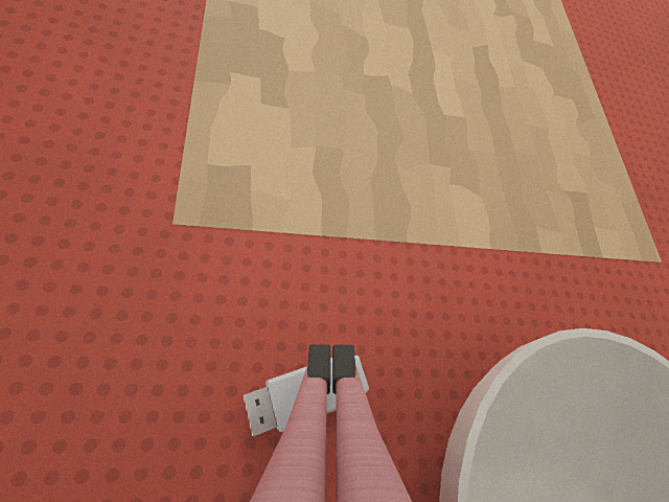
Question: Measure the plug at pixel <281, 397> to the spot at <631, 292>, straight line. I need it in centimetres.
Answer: 21.0cm

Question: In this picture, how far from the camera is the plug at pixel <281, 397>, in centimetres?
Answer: 12.3cm

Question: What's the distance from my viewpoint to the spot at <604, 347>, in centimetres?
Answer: 13.4cm

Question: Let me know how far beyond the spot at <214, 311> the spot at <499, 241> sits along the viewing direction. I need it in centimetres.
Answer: 5.0cm

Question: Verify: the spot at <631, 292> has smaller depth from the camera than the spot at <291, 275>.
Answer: no

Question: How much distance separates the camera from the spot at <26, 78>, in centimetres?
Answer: 14.9cm

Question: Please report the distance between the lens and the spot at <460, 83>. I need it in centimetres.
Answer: 22.5cm

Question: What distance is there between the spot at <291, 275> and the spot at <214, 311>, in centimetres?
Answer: 3.4cm

